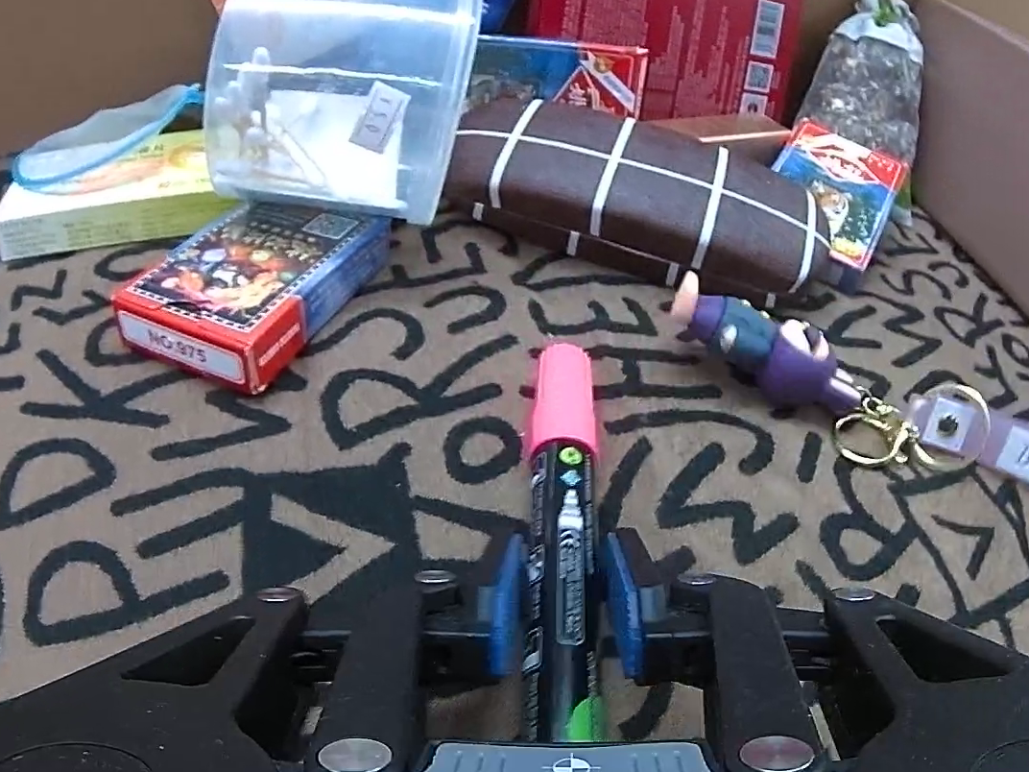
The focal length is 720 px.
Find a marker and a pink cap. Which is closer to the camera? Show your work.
Marker: pixel (561, 670), depth ≈ 11.3 cm
Pink cap: pixel (565, 393), depth ≈ 18.7 cm
Compare the depths: 11.3 < 18.7
Answer: marker
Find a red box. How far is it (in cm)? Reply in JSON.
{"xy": [720, 37], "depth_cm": 32.4}
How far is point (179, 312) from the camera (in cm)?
19.4
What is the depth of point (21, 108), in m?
0.281
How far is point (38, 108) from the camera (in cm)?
28.5
